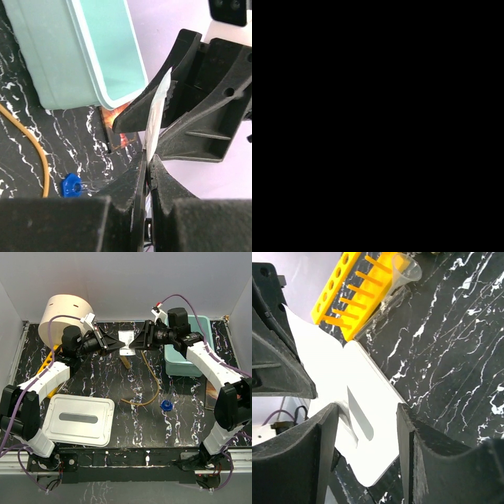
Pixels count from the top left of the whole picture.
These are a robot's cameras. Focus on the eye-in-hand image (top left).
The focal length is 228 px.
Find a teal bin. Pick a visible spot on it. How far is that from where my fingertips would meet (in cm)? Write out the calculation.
Where the fingertips would meet: at (147, 155), depth ≈ 14.9 cm
Teal bin: at (63, 52), depth ≈ 34.0 cm
Ahead = object depth - fingertip depth = 34.0 - 14.9 = 19.1 cm
Right of the fingertips ≈ -12.9 cm
Down from the fingertips ≈ -13.2 cm
Total distance = sqrt(ahead^2 + right^2 + down^2) = sqrt(19.1^2 + (-12.9)^2 + (-13.2)^2) = 26.6 cm
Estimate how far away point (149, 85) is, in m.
0.203
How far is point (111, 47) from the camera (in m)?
0.517
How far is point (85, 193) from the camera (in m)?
0.480
